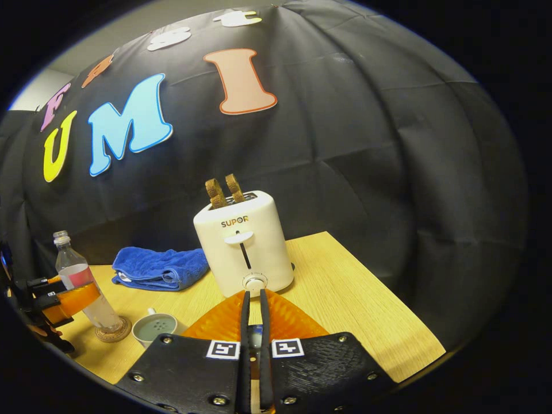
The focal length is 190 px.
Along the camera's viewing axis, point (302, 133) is 47 cm out.
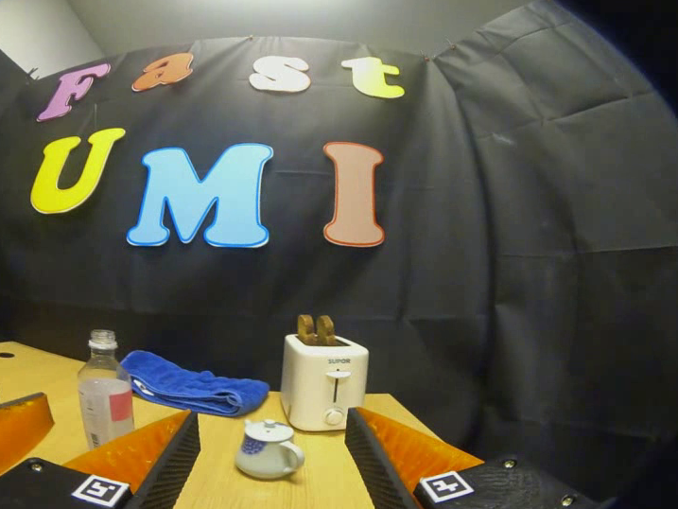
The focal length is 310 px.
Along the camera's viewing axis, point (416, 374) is 68 cm out.
